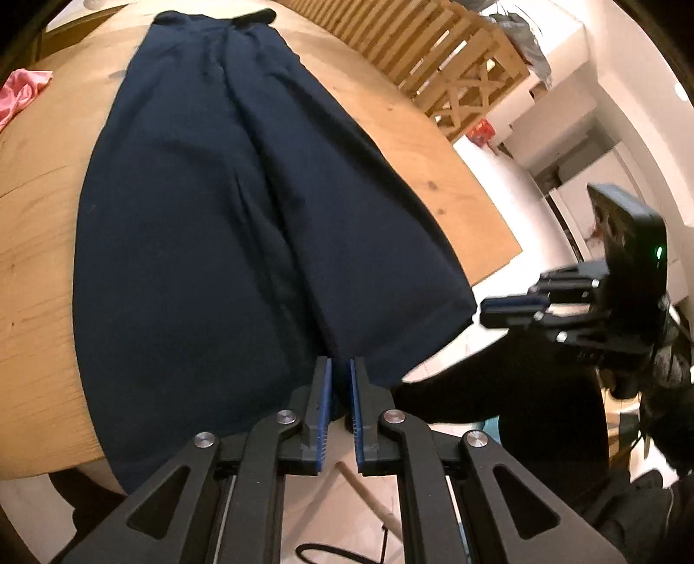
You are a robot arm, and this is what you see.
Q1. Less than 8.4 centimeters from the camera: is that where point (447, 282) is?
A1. No

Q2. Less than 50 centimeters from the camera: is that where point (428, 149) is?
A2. Yes

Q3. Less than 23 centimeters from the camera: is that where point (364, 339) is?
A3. Yes

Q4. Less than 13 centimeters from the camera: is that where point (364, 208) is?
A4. No

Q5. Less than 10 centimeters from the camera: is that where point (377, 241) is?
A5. No

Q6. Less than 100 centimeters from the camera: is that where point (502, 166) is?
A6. No

